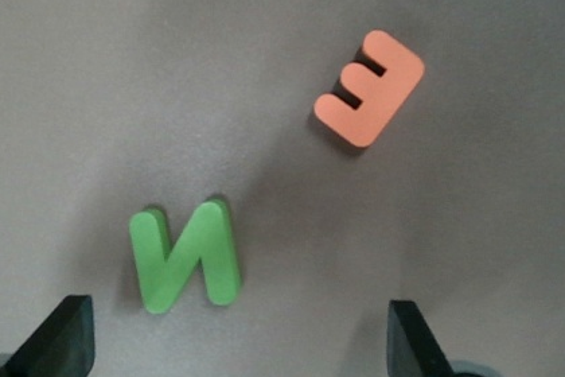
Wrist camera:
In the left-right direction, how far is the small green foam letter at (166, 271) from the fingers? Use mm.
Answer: left by 23 millimeters
